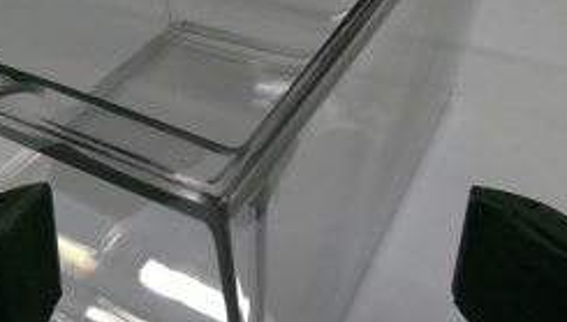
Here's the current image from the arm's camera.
The z-distance from the camera to pixel (364, 279) is 0.172 meters.
Pixel (190, 49) lies at roughly 0.275 meters from the camera.
Relative to the camera, pixel (31, 316) sits at a depth of 0.077 meters.
